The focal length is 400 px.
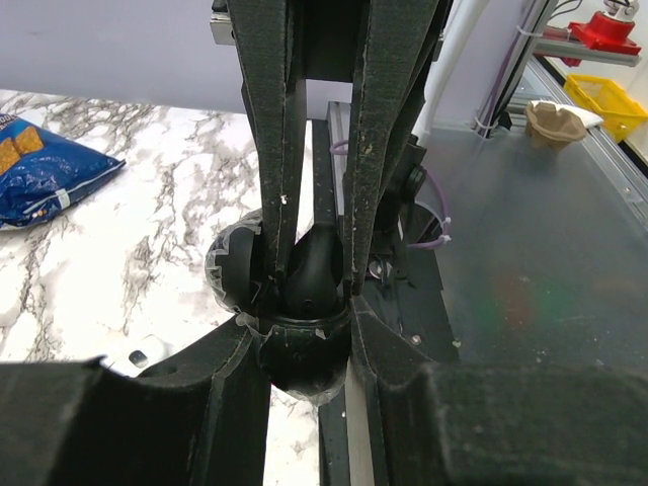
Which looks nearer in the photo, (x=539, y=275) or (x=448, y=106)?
(x=539, y=275)

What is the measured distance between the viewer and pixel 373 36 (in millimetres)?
85

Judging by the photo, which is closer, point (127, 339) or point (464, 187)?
point (127, 339)

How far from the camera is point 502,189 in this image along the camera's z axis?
2.132ft

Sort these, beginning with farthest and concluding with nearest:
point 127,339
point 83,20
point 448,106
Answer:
point 448,106 → point 83,20 → point 127,339

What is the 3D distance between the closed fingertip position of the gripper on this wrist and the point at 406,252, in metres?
0.39

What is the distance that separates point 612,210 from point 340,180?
1.514ft

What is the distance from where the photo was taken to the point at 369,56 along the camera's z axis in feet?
0.28

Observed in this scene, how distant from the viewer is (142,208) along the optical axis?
514 mm

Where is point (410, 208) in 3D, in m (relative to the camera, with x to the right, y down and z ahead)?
(0.119, -0.057, 0.566)

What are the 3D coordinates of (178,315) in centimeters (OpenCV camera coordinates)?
(-15.8, 7.2, 42.2)

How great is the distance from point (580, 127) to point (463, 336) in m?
0.52

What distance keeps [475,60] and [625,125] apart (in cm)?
230.3

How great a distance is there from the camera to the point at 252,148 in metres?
0.63

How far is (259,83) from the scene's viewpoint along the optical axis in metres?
0.09

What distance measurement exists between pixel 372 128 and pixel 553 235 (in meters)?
0.60

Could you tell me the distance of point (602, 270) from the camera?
55.9cm

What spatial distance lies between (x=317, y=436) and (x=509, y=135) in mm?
675

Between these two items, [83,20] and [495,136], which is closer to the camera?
[83,20]

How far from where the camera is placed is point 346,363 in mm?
98

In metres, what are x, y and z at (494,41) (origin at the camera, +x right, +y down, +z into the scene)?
(0.277, -0.342, 0.649)

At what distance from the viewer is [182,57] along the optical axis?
25.70 inches

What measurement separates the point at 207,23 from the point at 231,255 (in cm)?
65.3

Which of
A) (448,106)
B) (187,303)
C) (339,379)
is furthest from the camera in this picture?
(448,106)

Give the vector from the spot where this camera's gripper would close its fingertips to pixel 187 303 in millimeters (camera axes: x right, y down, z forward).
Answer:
(-146, 42, 284)

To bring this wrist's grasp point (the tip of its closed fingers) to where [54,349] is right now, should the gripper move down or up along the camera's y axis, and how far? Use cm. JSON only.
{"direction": "down", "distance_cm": 8.0}

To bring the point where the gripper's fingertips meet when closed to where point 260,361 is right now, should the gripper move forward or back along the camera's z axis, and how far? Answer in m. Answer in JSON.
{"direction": "back", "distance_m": 0.050}
